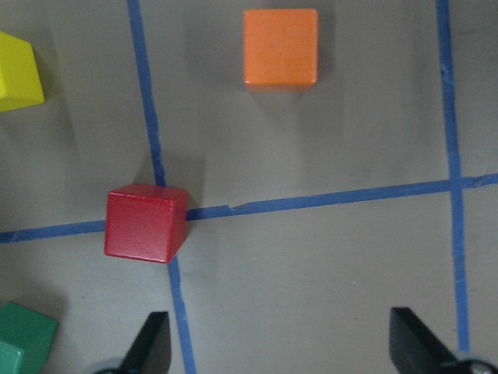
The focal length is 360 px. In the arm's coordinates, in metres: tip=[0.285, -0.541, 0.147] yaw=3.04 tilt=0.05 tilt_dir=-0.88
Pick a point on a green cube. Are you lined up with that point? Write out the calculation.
Green cube: pixel (26, 330)
Where the gripper would land: (271, 241)
Error right in the picture: about -0.206 m
Error up in the picture: about -0.069 m
Picture right, in the arm's axes = (cos(yaw), sin(yaw)) = (cos(3.04), sin(3.04)) = (-0.995, 0.101)
Picture up, in the arm's axes = (-sin(yaw), cos(yaw)) = (-0.101, -0.995)
Move = error right * picture right + error up * picture up = -0.206 * (-0.995, 0.101) + (-0.069) * (-0.101, -0.995) = (0.212, 0.048) m
Goal = tip + move = (0.285, -0.541) + (0.212, 0.048) = (0.497, -0.493) m
Distance to move = sqrt(0.212^2 + 0.048^2) = 0.217 m
Lined up (within 0.02 m)? 0.217 >= 0.02, so no
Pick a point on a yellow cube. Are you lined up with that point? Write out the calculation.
Yellow cube: pixel (21, 91)
Where the gripper would land: (271, 241)
Error right in the picture: about -0.185 m
Error up in the picture: about 0.124 m
Picture right, in the arm's axes = (cos(yaw), sin(yaw)) = (cos(3.04), sin(3.04)) = (-0.995, 0.101)
Picture up, in the arm's axes = (-sin(yaw), cos(yaw)) = (-0.101, -0.995)
Move = error right * picture right + error up * picture up = -0.185 * (-0.995, 0.101) + 0.124 * (-0.101, -0.995) = (0.172, -0.142) m
Goal = tip + move = (0.285, -0.541) + (0.172, -0.142) = (0.457, -0.683) m
Distance to move = sqrt(0.172^2 + (-0.142)^2) = 0.223 m
Lined up (within 0.02 m)? 0.223 >= 0.02, so no
